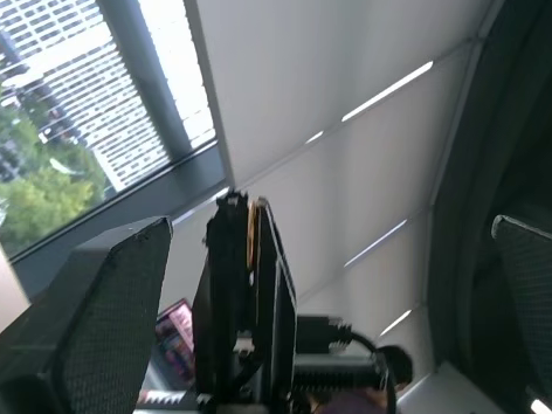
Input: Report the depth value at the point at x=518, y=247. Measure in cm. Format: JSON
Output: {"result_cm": 9.1}
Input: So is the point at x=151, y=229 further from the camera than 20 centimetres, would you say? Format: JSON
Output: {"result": false}
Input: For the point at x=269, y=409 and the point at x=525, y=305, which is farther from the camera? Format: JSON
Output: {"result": "point at x=269, y=409"}
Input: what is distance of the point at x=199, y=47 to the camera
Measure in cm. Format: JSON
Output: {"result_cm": 121.2}
